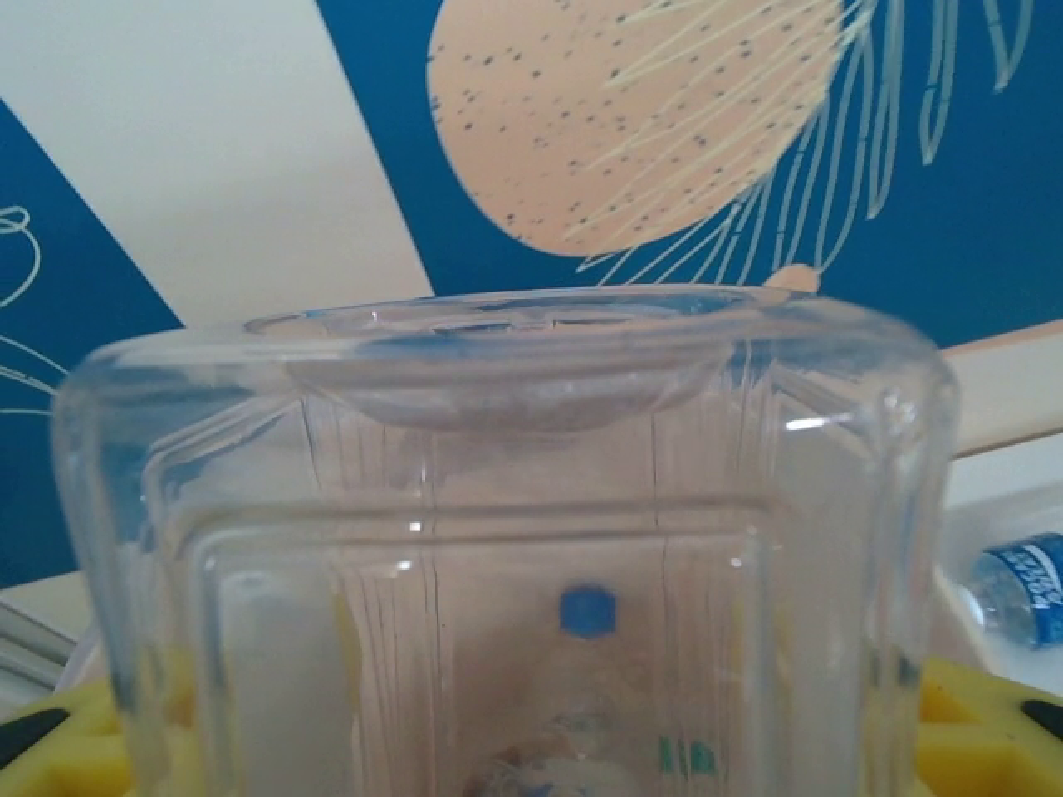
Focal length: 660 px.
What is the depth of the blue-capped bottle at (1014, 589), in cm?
39.7
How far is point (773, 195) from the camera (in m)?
0.323
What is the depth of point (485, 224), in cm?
31.1
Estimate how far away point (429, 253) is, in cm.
31.7
